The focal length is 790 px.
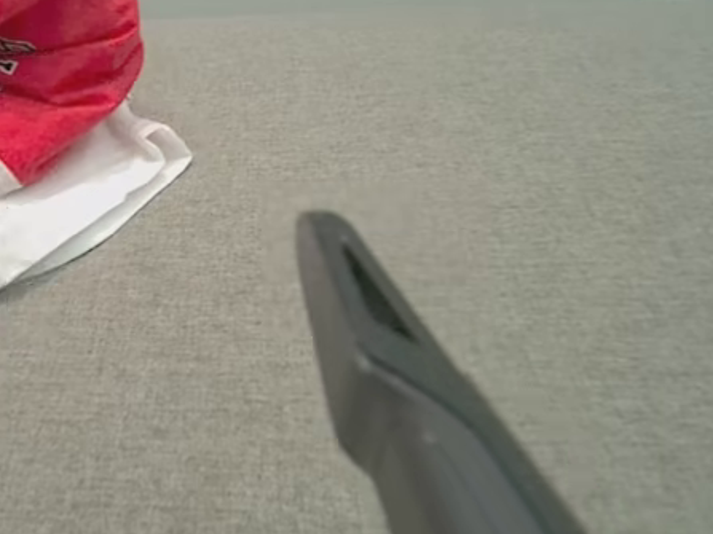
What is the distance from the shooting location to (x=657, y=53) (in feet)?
1.26

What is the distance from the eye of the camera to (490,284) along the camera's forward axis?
0.843ft

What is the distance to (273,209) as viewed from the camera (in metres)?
0.28

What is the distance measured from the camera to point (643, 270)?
10.42 inches

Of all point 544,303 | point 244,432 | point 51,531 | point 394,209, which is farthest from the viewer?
point 394,209

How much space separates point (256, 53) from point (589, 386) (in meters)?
0.23

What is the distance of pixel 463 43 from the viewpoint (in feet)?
1.29

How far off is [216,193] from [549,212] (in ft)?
0.37

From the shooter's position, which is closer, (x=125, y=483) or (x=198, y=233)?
(x=125, y=483)

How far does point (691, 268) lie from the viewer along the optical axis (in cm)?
26.7

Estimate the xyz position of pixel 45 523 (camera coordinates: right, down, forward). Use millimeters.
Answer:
(-75, 63, 193)

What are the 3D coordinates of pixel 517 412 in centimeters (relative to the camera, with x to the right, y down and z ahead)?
(3.9, 3.6, 22.5)

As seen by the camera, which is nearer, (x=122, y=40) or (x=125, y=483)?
(x=125, y=483)

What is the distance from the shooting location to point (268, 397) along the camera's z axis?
22.3 cm

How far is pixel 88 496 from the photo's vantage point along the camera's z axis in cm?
19.9

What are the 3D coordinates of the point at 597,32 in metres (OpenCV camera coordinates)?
(0.114, -0.113, 0.404)

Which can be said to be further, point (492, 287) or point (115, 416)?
point (492, 287)

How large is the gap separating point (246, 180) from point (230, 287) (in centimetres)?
5.5

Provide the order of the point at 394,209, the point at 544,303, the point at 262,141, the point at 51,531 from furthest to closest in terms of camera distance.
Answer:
the point at 262,141
the point at 394,209
the point at 544,303
the point at 51,531

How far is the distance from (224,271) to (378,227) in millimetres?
54

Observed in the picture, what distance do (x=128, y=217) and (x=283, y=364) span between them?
8.3cm

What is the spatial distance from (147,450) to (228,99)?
0.584ft

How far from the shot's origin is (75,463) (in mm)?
204
